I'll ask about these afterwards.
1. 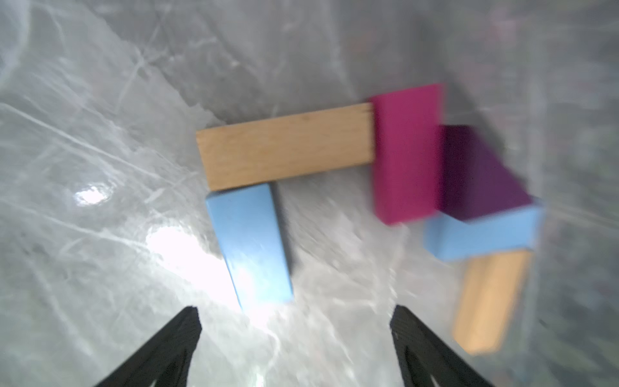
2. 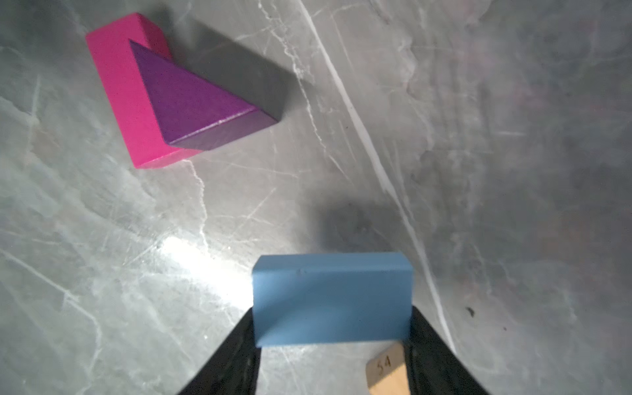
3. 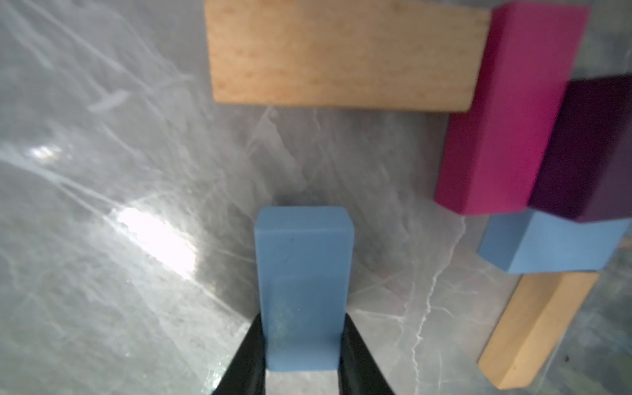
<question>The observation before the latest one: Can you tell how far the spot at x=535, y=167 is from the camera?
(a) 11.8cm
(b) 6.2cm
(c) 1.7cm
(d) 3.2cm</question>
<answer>(a)</answer>
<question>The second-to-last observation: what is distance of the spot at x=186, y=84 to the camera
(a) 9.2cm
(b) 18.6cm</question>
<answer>(a)</answer>
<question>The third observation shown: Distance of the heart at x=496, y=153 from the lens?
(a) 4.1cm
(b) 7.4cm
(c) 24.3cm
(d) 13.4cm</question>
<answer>(b)</answer>
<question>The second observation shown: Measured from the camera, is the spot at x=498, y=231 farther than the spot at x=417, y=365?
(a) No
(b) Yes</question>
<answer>(b)</answer>
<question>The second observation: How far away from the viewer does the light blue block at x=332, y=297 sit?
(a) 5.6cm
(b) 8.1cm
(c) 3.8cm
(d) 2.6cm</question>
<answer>(b)</answer>
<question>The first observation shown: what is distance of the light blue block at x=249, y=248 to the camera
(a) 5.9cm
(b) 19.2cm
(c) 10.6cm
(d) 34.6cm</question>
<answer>(c)</answer>
